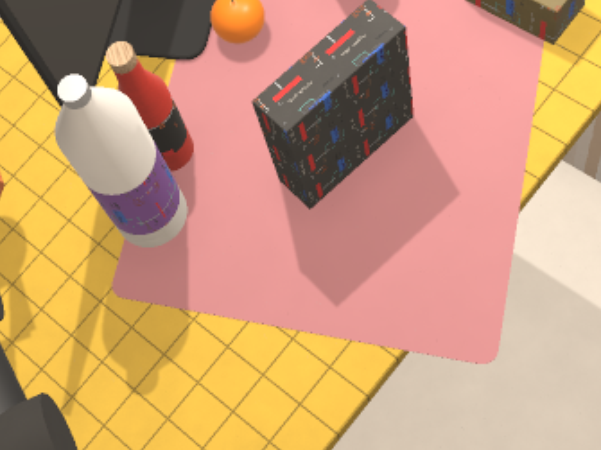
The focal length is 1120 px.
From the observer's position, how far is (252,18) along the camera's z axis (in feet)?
4.448

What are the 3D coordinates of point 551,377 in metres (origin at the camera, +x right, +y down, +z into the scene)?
(0.450, 0.275, 2.131)

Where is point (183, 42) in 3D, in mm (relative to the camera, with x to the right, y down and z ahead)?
(-147, -232, 1404)

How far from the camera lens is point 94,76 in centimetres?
126.7

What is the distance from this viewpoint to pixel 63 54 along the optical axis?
1.175 metres

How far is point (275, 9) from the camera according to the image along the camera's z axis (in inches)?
55.75

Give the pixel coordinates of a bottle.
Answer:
(151, 104)

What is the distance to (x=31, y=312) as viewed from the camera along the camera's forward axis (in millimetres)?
1301

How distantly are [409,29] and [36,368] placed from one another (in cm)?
60.5

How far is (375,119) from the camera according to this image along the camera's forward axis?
1259 mm

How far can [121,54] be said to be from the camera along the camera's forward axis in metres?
1.146

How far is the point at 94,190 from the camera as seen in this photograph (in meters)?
1.175
